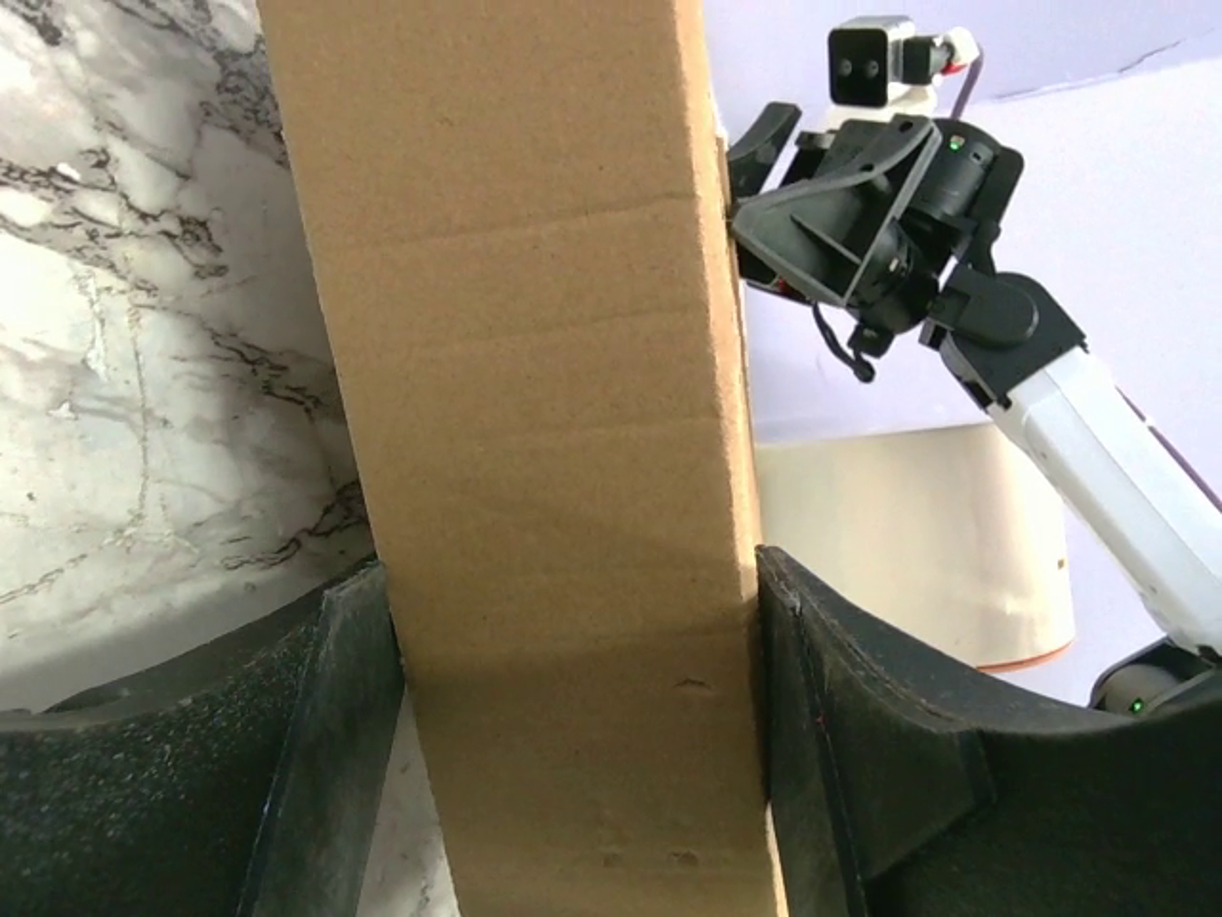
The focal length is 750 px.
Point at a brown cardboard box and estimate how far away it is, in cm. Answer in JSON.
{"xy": [506, 163], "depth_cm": 10.5}
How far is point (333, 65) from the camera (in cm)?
10.5
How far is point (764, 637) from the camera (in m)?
0.12
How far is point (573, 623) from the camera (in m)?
0.12
